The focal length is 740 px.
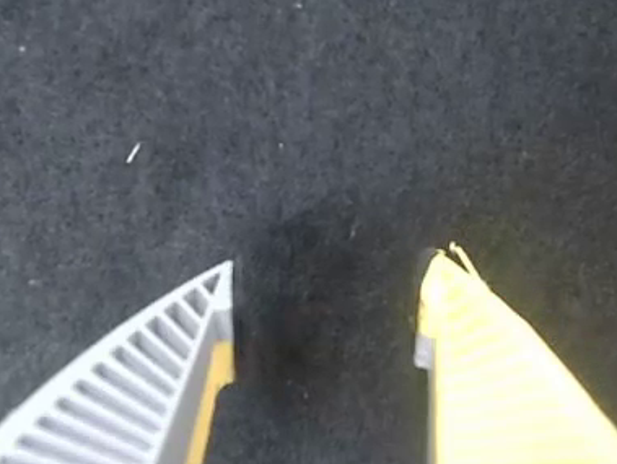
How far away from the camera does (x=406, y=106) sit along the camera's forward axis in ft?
0.455

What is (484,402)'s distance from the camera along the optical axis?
9.7 centimetres

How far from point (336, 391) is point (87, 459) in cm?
6.3

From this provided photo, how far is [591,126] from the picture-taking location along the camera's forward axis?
0.142 metres

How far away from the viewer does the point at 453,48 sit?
13.9 centimetres

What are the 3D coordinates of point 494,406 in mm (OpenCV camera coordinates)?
(23, 22, 97)

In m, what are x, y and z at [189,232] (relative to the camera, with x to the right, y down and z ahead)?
(-0.022, 0.000, 0.136)

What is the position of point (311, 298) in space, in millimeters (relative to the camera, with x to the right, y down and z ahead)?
(1, 12, 139)

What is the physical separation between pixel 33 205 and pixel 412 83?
0.074 metres

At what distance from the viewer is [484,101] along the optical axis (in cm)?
14.0

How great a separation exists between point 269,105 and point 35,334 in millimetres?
60

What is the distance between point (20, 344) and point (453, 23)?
100 mm

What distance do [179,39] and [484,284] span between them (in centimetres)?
7.3

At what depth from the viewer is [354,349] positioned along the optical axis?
0.460 feet

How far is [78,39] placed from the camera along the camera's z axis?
13.3 centimetres

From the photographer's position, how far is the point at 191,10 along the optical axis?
13.4 cm

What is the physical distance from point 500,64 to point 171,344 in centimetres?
8.0

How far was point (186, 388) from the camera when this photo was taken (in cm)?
9.7
